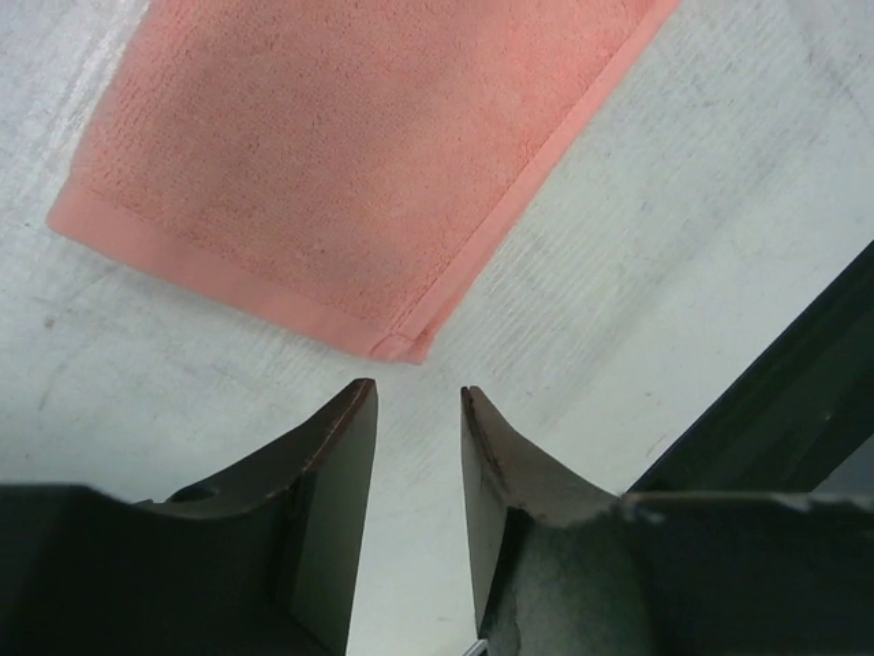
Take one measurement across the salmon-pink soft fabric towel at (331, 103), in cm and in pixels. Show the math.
True span ≈ 13.0 cm
Edge pixels: (142, 24), (536, 188)
Span in the image = √((536 - 142)² + (188 - 24)²) = 427 px
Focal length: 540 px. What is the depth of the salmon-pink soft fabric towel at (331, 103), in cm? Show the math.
Distance from the camera = focal length × true span / span in the image = 540 × 13.0 / 427 = 16.4 cm
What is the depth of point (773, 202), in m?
0.230
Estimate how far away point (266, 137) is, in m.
0.162
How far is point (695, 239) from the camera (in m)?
0.227
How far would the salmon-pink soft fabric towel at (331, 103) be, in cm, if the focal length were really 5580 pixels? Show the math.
Distance from the camera = focal length × true span / span in the image = 5580 × 13.0 / 427 = 169.9 cm
